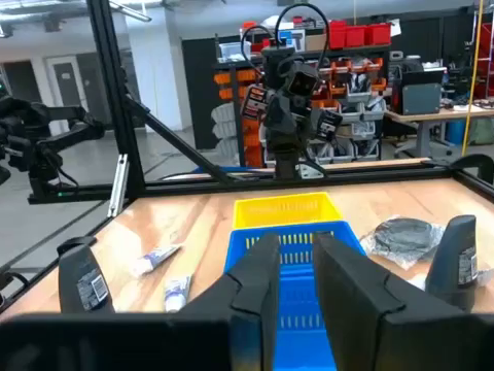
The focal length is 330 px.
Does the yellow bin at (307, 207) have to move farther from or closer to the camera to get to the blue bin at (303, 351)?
closer
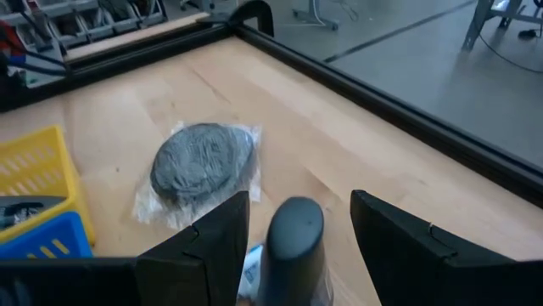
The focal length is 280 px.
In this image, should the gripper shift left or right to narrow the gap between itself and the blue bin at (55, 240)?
left
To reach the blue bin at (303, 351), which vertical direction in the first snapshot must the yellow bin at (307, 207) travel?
down
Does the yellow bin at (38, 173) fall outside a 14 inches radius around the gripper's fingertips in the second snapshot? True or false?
false
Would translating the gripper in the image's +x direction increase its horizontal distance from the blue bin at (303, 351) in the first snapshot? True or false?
false
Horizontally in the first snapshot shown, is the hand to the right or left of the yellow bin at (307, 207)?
left
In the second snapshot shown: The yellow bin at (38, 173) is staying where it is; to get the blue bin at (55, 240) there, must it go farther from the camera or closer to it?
farther
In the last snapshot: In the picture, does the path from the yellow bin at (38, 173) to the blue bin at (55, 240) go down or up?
down
